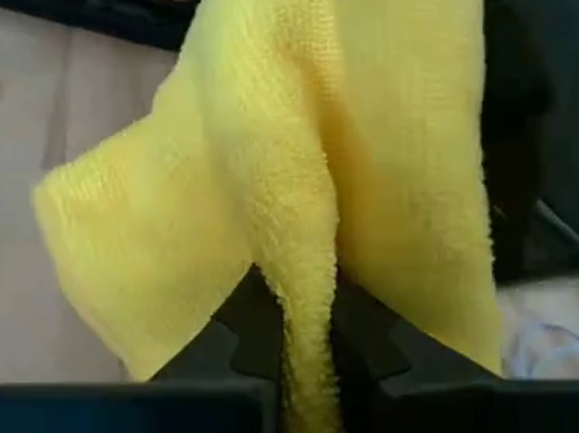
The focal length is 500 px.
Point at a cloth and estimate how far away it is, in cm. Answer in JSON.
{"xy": [327, 146], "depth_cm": 9.9}
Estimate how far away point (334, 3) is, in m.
0.098
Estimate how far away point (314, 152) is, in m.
0.094
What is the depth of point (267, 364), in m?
0.061
